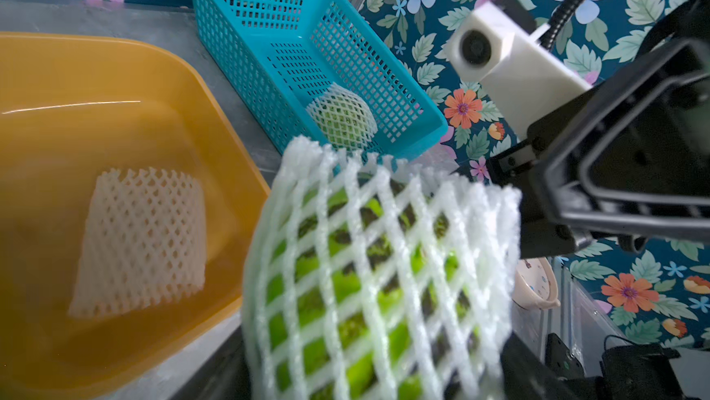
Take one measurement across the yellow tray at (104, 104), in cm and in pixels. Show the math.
Physical span ~ 25.2 cm
Opposite edges: (134, 41), (134, 377)
Span in pixels = 377 - 41 = 336 px
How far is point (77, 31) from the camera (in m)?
0.289
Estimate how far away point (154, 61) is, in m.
0.260
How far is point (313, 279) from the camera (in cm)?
6.1
